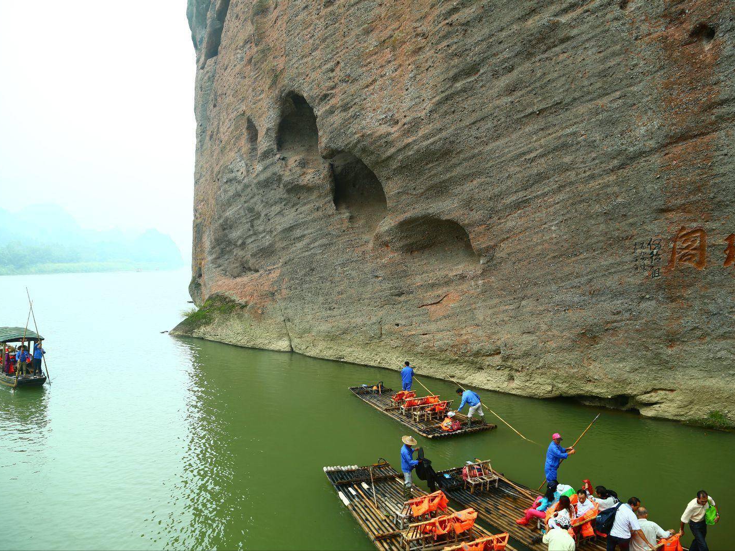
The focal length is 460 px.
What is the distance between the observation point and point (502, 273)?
1371 cm

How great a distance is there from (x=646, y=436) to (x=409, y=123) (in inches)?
441

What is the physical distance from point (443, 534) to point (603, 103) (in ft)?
35.0

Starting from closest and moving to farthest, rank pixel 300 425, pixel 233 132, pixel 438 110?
pixel 300 425
pixel 438 110
pixel 233 132

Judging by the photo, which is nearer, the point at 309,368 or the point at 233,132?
the point at 309,368

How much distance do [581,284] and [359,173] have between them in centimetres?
1055

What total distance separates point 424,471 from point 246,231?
792 inches

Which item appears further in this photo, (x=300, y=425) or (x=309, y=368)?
(x=309, y=368)

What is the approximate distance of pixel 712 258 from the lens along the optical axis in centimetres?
1017

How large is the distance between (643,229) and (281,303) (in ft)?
52.6

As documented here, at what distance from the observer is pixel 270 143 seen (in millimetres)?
22113

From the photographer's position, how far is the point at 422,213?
15.8m

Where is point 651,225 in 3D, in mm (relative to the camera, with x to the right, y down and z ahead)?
(6883, -1206, 10907)

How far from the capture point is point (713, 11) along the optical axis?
1006 centimetres

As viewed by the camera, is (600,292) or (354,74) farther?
(354,74)

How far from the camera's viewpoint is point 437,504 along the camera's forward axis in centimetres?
697

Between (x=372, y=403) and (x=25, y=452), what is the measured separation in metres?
8.58

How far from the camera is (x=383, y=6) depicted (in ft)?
53.0

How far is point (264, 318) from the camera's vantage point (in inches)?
931

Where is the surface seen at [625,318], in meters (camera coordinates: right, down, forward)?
(6.50, 1.08, 11.35)

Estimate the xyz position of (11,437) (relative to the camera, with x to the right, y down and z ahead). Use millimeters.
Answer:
(-9176, 4164, 12117)

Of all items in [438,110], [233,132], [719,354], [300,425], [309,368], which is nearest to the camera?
[719,354]

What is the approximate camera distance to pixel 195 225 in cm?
3560
